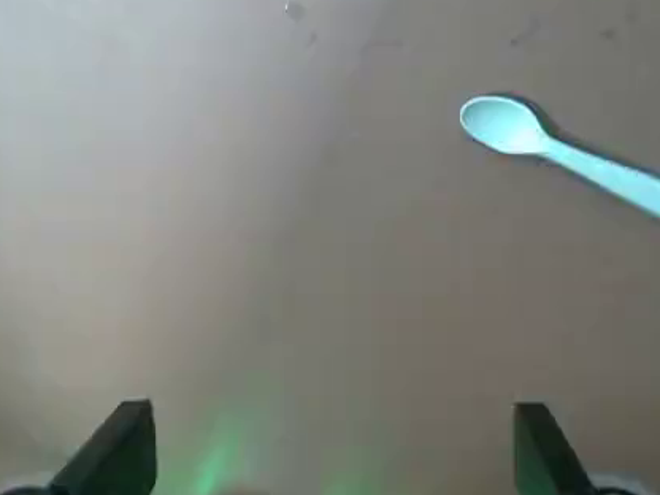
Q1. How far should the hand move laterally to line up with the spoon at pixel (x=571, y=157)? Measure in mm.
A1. right 134 mm

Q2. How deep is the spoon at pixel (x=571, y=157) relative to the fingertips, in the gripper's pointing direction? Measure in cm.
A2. around 24.2 cm

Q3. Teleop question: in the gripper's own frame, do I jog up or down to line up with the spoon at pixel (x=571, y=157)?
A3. up

